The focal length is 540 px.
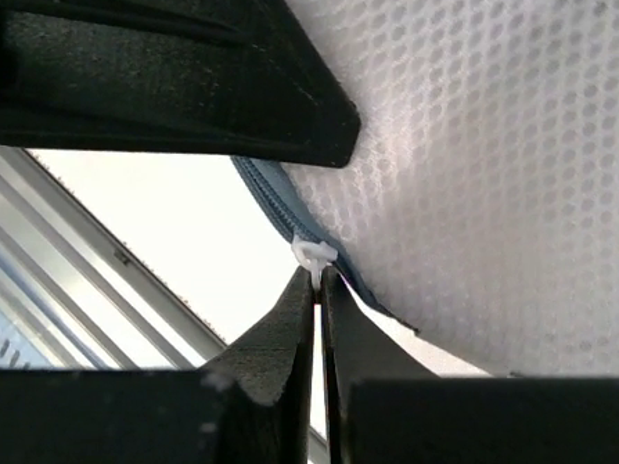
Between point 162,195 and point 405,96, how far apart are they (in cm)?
20.3

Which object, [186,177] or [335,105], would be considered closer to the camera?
[335,105]

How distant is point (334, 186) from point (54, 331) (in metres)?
0.291

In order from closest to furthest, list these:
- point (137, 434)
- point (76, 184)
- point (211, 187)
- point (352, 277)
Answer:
point (137, 434)
point (352, 277)
point (211, 187)
point (76, 184)

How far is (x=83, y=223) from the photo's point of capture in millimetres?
327

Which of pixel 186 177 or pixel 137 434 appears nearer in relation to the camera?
pixel 137 434

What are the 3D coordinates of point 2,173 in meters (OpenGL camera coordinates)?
(-0.195, 0.037, -0.347)

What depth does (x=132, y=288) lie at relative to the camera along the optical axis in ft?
1.052

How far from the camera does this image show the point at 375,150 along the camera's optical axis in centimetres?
12.4

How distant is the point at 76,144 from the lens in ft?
0.325

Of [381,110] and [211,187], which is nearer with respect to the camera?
[381,110]

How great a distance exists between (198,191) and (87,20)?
0.659 ft

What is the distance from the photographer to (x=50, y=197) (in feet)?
1.095

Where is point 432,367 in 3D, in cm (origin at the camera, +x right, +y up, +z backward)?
(5.8, -6.3, -25.5)

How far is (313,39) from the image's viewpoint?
121mm

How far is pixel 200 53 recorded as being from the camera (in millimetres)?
101

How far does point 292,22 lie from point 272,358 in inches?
2.44

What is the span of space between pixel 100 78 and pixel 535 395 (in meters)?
0.093

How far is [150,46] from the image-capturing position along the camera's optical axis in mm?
99

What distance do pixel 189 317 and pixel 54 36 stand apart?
9.06 inches

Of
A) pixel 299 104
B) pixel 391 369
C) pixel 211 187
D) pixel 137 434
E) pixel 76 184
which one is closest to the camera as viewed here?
pixel 137 434

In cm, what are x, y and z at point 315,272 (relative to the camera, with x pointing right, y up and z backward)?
(0.1, -1.0, -13.3)

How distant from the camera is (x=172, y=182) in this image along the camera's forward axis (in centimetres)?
29.6
